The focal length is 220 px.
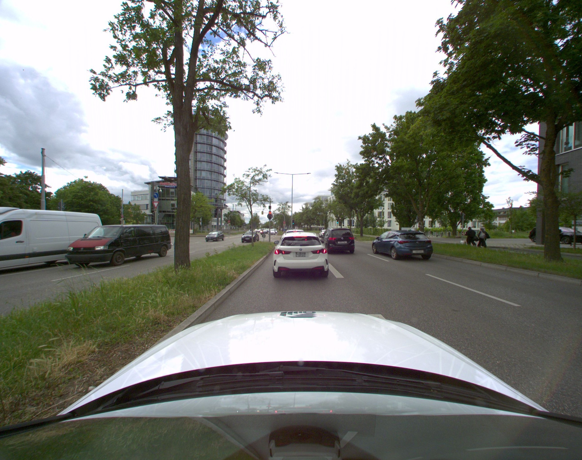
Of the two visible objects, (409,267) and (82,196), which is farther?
(82,196)

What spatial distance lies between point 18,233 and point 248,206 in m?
10.7

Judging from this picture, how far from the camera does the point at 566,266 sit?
669cm

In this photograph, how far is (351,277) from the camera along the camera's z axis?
7.08 meters

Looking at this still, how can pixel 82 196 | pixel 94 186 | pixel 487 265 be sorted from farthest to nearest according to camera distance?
pixel 94 186 > pixel 82 196 > pixel 487 265

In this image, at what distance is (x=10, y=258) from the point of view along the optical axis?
8.44m

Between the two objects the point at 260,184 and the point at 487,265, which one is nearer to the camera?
the point at 487,265

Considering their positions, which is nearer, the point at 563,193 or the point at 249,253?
the point at 249,253

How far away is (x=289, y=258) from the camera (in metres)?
6.60

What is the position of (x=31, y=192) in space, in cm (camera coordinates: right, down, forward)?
(-7273, -996, 6003)

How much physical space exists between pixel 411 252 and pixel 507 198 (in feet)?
111

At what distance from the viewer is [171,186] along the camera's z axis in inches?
2518

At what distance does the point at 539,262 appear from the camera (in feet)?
25.1

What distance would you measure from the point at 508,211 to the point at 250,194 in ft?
123

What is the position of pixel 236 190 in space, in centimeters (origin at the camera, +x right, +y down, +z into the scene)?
(-385, -246, 1434)

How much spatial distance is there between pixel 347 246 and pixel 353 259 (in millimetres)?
1810

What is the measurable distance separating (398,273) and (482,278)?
89.4 inches

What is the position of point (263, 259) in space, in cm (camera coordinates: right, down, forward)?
(-154, 150, 1080)

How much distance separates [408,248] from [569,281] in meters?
4.61

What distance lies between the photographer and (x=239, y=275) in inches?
263

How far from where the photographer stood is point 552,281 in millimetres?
6149

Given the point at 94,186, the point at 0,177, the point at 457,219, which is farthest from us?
the point at 94,186

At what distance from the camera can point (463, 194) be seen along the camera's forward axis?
1229 inches
